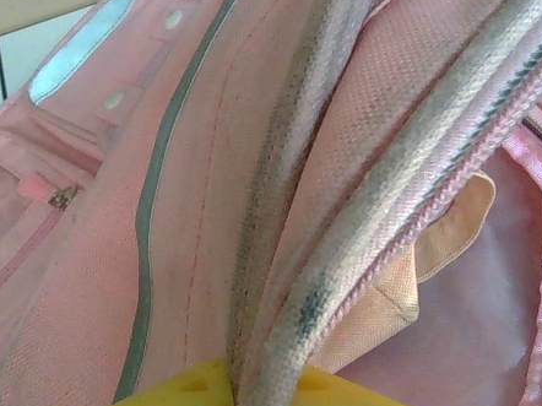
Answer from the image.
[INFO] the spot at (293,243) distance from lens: 73 millimetres
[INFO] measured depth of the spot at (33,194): 278 millimetres
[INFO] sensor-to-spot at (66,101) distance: 293 millimetres
